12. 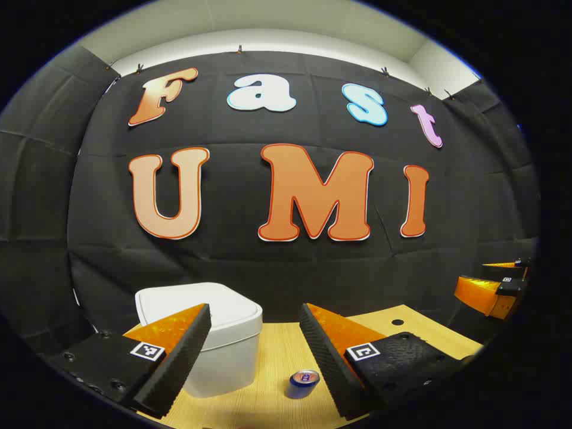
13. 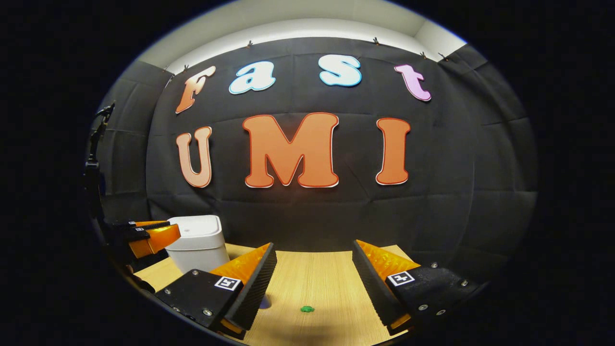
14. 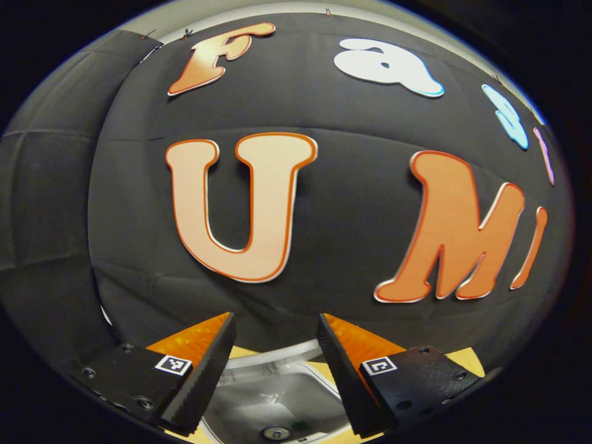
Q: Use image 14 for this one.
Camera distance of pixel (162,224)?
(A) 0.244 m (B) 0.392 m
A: (B) 0.392 m
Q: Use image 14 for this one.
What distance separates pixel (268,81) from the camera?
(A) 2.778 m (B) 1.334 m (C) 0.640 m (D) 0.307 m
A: (D) 0.307 m
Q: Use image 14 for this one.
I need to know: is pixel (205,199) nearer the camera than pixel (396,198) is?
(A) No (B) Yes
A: (A) No
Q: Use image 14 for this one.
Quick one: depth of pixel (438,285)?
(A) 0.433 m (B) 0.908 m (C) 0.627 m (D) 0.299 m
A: (D) 0.299 m
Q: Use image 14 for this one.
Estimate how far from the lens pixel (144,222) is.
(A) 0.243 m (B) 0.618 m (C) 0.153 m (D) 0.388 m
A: (D) 0.388 m
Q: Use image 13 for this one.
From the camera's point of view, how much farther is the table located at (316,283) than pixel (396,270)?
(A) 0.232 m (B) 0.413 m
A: (B) 0.413 m
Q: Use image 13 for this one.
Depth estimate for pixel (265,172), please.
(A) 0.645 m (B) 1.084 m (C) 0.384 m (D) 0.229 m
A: (A) 0.645 m
